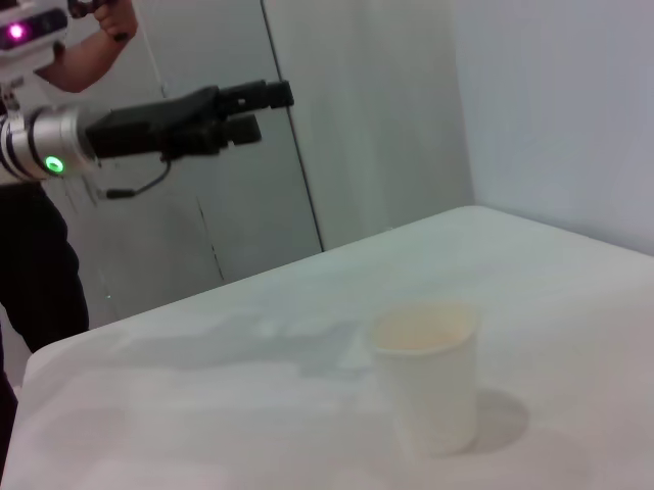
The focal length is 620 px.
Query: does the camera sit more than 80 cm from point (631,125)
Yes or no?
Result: No
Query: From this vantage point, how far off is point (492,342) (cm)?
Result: 53.5 cm
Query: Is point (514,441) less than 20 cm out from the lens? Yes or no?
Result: No
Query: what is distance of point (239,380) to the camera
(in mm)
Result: 557 mm
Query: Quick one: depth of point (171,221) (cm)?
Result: 182.9 cm
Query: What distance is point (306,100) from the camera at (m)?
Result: 1.648 m
